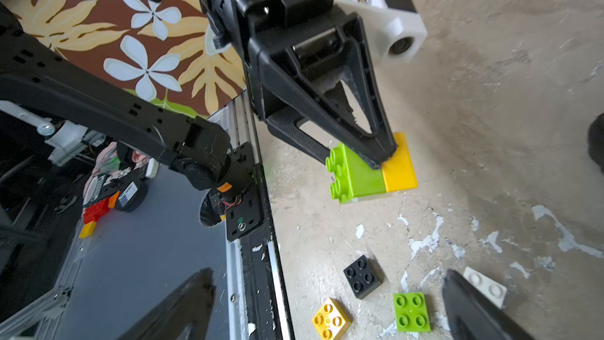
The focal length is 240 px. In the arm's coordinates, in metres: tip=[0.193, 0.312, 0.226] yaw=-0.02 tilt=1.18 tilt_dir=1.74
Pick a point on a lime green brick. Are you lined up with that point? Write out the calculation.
Lime green brick: pixel (358, 182)
Spot straight below the gripper: (403, 325)
Offset right in the picture: about 0.014 m, after correcting for the viewing angle (in raw pixels, the point is left of the landing spot)
Offset up in the picture: about 0.047 m
Picture right, in the arm's axes = (cos(yaw), sin(yaw)) = (cos(-0.02), sin(-0.02)) = (1.000, -0.020)
Picture up, in the arm's axes = (-sin(yaw), cos(yaw)) = (0.020, 1.000)
Move = offset right * picture right + offset up * picture up = 0.014 * (1.000, -0.020) + 0.047 * (0.020, 1.000) = (0.015, 0.047) m
New position = tip + move = (0.193, 0.312) + (0.015, 0.047) = (0.208, 0.359) m
Distance to move = sqrt(0.015^2 + 0.047^2) = 0.049 m
Lined up (within 0.02 m)? 0.049 >= 0.02, so no
